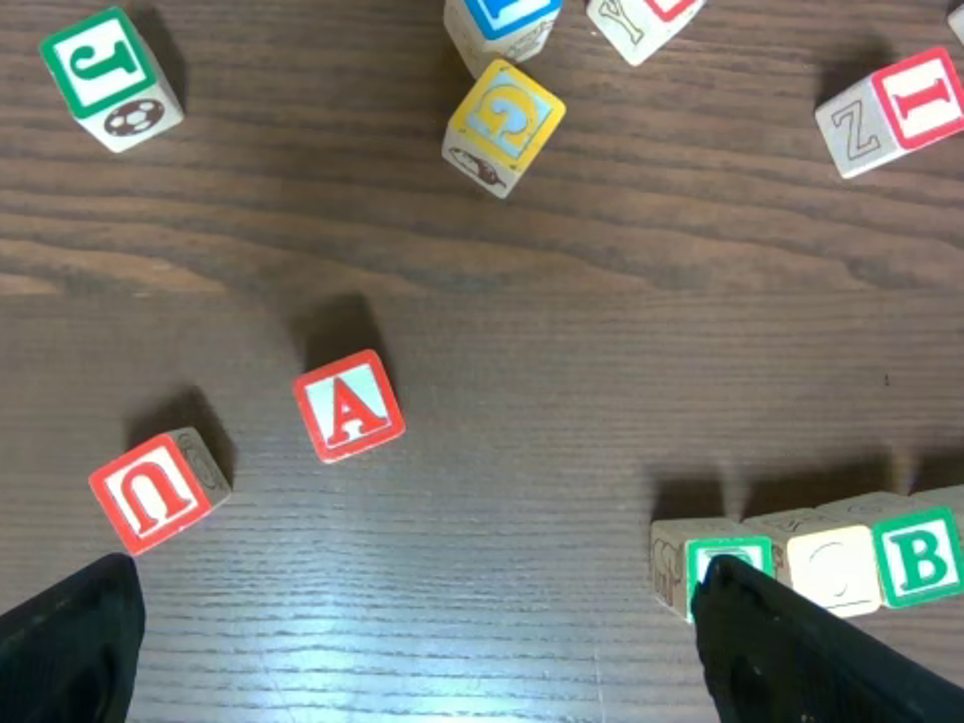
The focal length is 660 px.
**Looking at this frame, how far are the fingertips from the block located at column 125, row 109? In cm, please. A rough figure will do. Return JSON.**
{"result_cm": 20}

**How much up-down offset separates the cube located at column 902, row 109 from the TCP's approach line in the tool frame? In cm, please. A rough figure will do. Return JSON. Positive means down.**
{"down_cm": -5}

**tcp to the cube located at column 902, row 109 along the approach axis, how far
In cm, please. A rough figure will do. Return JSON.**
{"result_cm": 17}

